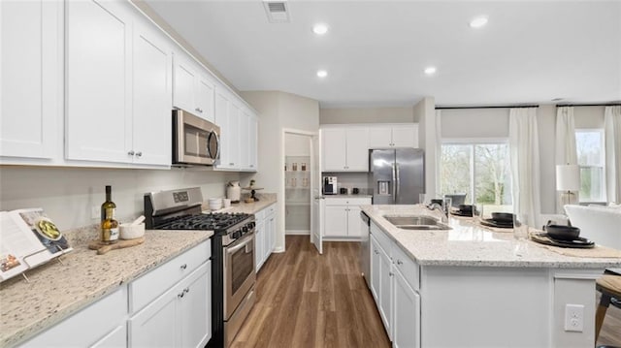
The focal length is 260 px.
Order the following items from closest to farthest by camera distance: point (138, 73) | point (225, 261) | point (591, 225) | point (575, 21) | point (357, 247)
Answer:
1. point (138, 73)
2. point (225, 261)
3. point (575, 21)
4. point (591, 225)
5. point (357, 247)

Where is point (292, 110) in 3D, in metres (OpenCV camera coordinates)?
(-0.32, -1.14, 4.74)

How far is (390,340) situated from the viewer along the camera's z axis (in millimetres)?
2014

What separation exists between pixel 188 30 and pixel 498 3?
288 centimetres

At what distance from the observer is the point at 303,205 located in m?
6.04

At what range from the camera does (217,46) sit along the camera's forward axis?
3.00 meters

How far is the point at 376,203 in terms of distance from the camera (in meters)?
5.07

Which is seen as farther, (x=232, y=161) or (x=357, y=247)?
(x=357, y=247)

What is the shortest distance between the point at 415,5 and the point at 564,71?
10.3 ft

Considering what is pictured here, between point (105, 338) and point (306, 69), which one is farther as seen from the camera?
point (306, 69)

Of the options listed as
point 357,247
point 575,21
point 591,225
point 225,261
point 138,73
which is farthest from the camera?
point 357,247

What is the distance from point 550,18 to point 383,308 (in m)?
3.12

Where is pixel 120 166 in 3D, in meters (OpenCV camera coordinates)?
(-1.12, -0.05, 1.55)

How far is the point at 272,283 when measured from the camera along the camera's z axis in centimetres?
320

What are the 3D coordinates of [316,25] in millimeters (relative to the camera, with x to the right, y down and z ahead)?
(62, -1452, 2562)

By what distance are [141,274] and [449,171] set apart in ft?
19.7

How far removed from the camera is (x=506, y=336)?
131cm

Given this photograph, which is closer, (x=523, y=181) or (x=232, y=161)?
(x=232, y=161)

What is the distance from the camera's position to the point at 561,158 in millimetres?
5500

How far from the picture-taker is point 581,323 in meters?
1.27

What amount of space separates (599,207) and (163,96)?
493cm

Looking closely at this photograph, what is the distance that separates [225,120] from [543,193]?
653 centimetres

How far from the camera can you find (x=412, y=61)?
136 inches
